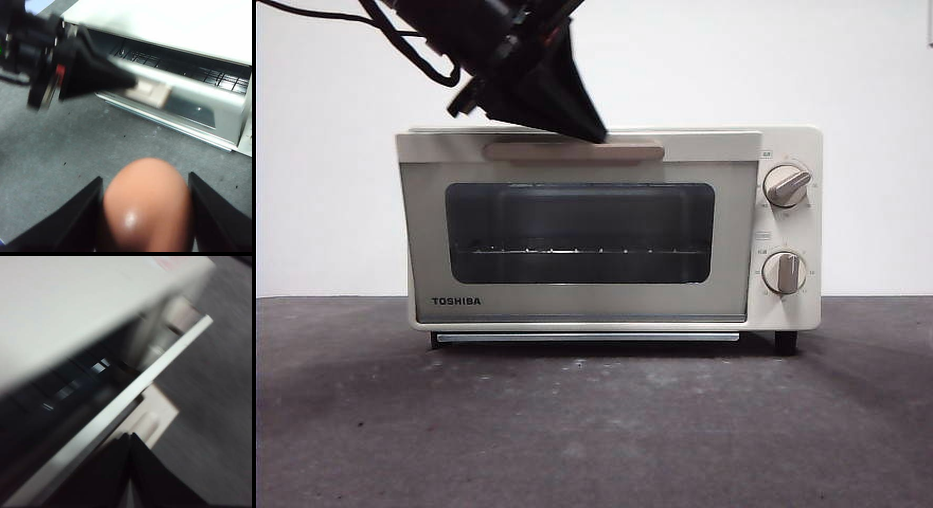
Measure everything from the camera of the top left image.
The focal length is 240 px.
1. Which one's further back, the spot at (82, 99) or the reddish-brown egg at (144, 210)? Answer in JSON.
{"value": "spot at (82, 99)"}
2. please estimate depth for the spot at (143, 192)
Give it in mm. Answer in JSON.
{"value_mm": 90}
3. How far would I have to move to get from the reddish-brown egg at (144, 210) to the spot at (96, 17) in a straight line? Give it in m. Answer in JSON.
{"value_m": 0.319}
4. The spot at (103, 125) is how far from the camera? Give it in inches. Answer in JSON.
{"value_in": 19.0}
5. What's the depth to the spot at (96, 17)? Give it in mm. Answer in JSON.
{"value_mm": 341}
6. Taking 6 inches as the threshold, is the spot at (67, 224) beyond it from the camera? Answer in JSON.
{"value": false}
